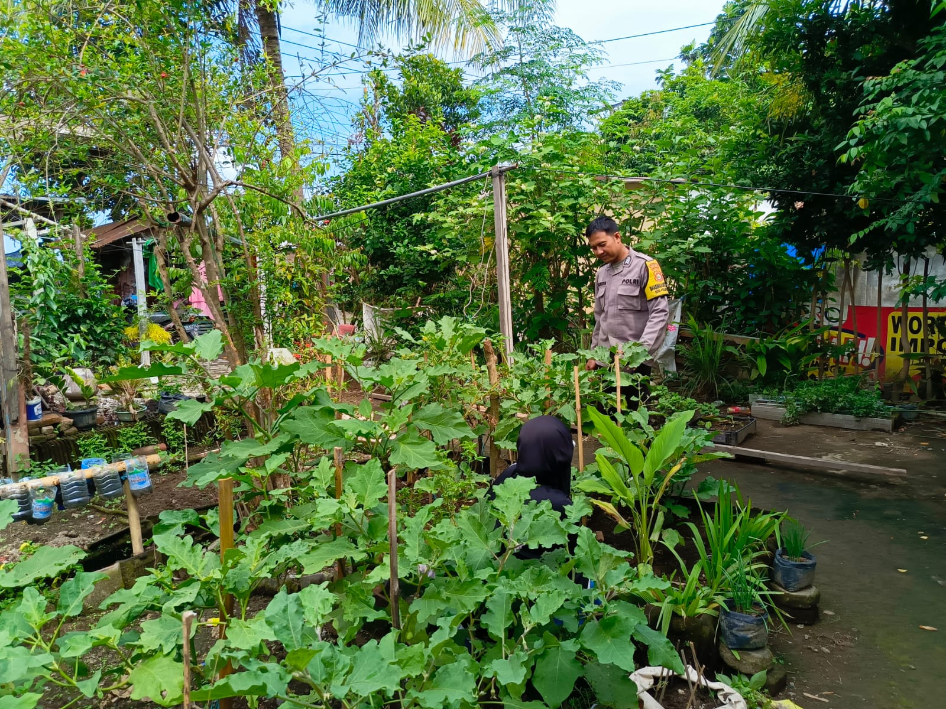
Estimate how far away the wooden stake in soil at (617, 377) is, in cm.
330.9
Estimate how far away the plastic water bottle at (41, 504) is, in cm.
430.5
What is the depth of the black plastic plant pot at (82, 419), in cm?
594.7
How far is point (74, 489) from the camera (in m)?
4.539
